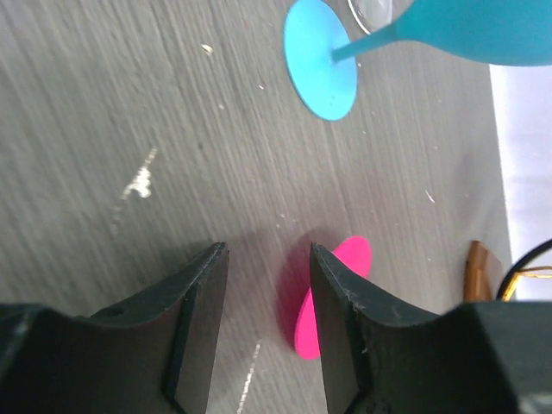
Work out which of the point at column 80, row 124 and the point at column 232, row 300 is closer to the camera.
point at column 80, row 124
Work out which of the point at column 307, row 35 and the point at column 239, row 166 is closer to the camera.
point at column 239, row 166
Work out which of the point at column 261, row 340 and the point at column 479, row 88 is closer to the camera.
point at column 261, row 340
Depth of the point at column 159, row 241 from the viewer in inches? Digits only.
5.2
